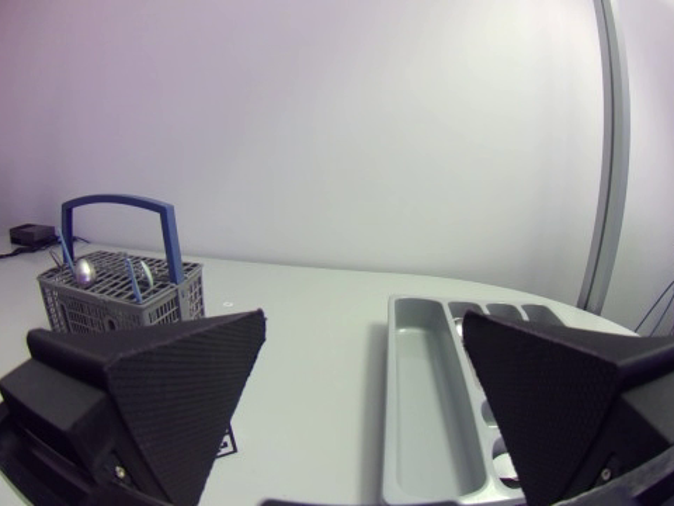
Does pixel (438, 387) appear deeper in the image than pixel (487, 464)?
Options: Yes | No
Yes
Does pixel (525, 413) appear deeper in the image than pixel (325, 253)?
Options: No | Yes
No
Does pixel (312, 90) appear deeper in the image than pixel (452, 381)?
Options: No | Yes
Yes
Depth of pixel (496, 267) from the viewer?
Options: 80.2 cm | 138.9 cm | 240.8 cm
80.2 cm
How far from pixel (325, 253) is pixel (525, 413)?
Options: 17.6 cm | 8.4 cm | 77.1 cm | 36.8 cm
77.1 cm
